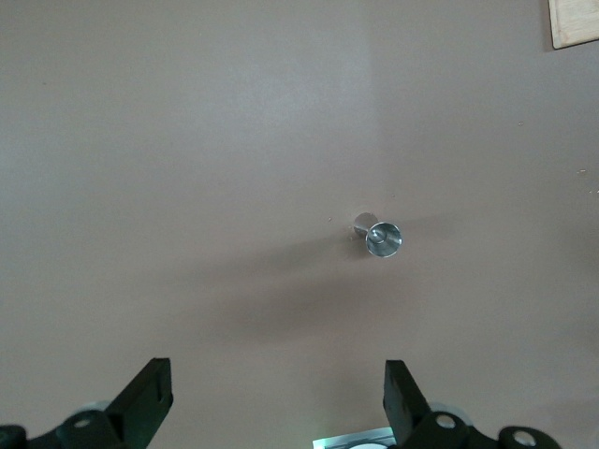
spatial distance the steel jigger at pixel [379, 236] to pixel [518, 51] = 13.9 inches.
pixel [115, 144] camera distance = 21.4 inches.
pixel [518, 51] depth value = 21.6 inches.
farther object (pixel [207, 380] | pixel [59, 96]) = Pixel [207, 380].
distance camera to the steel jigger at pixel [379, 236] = 21.3 inches.
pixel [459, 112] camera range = 22.1 inches.
